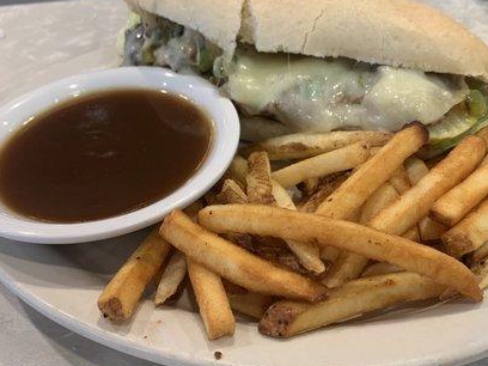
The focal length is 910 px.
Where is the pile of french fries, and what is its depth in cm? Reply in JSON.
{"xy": [353, 227], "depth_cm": 28.6}
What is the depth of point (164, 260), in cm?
30.7
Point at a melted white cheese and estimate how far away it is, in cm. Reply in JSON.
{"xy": [339, 91], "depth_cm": 37.5}
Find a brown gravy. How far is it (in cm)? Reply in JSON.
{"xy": [101, 154], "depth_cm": 35.3}
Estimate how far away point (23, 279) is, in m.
0.301
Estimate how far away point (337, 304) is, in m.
0.283
